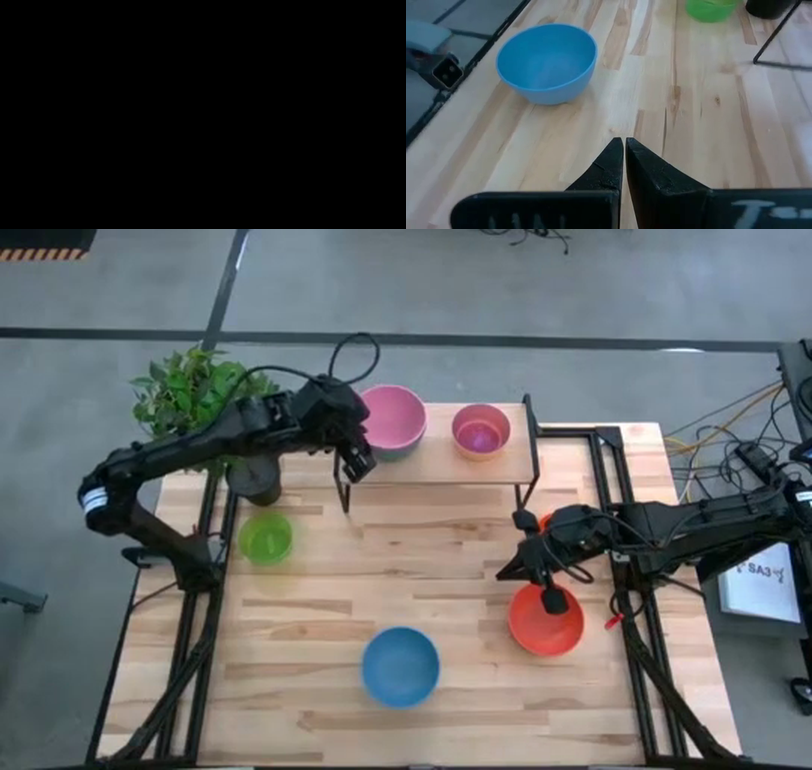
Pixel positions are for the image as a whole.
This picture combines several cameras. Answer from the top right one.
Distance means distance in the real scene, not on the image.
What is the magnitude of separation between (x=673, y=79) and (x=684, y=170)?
0.167m

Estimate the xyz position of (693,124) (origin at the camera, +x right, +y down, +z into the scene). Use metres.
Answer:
(0.131, 0.012, 0.316)

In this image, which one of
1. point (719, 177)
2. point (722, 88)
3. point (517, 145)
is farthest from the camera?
point (722, 88)

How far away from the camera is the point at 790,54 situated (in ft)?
1.325

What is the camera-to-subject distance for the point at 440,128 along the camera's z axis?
31.8cm

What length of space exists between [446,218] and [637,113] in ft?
0.935

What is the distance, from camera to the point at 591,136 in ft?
1.007

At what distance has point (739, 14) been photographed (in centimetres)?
48.9

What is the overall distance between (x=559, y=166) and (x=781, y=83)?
15.75 inches

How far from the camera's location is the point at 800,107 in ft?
1.082

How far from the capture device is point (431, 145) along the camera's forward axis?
0.991 feet

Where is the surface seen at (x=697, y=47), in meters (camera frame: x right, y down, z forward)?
(0.181, -0.139, 0.420)

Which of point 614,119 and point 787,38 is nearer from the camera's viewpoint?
point 614,119

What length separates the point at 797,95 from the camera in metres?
0.345

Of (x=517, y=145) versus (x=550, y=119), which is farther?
(x=550, y=119)

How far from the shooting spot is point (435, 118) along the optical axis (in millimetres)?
330

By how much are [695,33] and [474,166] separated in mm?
477

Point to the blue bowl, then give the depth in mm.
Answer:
[547,63], 375 mm
